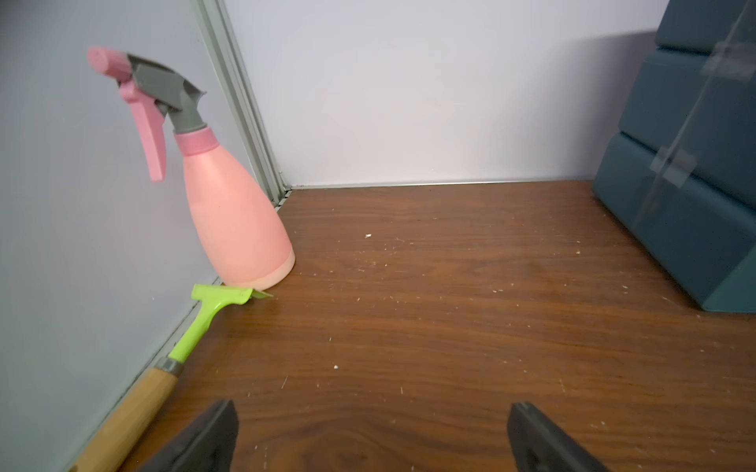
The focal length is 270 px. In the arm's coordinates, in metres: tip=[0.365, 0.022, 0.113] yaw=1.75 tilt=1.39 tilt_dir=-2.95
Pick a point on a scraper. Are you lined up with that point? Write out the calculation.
Scraper: pixel (205, 323)
Where the gripper would land if lowered straight down: below the image
Offset right in the image ≈ -0.164 m
Offset up in the image ≈ 0.107 m
Image right, in the arm's axes = (cos(yaw), sin(yaw)) = (cos(1.75), sin(1.75)) = (-0.178, 0.984)
Image up, in the arm's axes = (-sin(yaw), cos(yaw)) = (-0.984, -0.178)
Move = offset right · image right + offset up · image up = -0.164 · (-0.178, 0.984) + 0.107 · (-0.984, -0.178) = (-0.076, -0.180) m
Target = tip + move = (0.365, 0.022) + (-0.076, -0.180) = (0.289, -0.158) m
Length of the move = √((-0.076)² + (-0.180)²) = 0.195 m
Lined up (within 0.02 m)? 0.195 ≥ 0.02, so no
